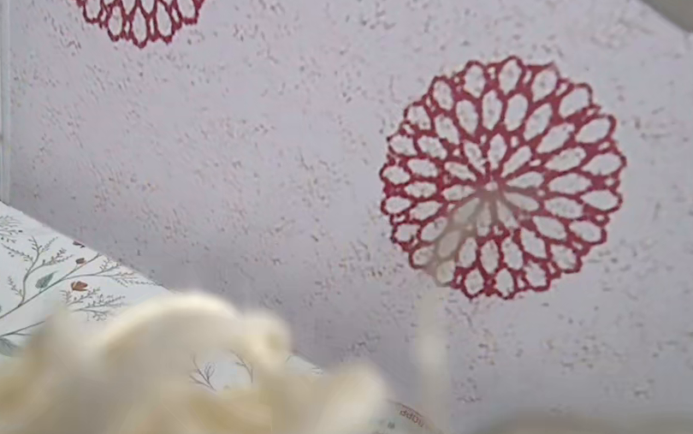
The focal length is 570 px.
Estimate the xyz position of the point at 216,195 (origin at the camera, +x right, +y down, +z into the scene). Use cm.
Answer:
(-13.3, -1.8, 56.3)

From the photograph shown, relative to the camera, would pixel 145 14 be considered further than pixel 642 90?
Yes

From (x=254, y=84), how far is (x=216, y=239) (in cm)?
14.8

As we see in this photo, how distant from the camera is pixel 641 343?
0.456 meters

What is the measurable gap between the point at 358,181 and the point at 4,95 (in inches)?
15.93

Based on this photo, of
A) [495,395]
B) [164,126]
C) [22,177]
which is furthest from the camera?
[22,177]

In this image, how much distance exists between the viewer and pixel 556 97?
0.439 meters

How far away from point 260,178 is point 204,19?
0.138 metres

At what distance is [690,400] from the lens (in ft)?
1.487

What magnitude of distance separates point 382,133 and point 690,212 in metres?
0.219

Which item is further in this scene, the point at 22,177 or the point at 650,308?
the point at 22,177

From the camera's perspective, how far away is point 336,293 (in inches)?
21.10

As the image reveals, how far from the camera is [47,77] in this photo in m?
0.601

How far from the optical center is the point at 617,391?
46.9 cm

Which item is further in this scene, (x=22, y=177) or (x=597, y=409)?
(x=22, y=177)

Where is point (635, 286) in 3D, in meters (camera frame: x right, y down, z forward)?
(0.204, 0.051, 0.450)

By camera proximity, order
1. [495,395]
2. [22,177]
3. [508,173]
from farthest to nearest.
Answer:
1. [22,177]
2. [495,395]
3. [508,173]

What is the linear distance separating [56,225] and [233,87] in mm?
292

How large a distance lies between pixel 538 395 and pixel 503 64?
0.810 ft

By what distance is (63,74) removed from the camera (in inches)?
23.32

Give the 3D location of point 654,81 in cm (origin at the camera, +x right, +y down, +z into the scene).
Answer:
(19.1, -7.6, 41.8)

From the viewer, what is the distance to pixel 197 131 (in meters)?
0.556

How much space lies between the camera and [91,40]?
571 millimetres
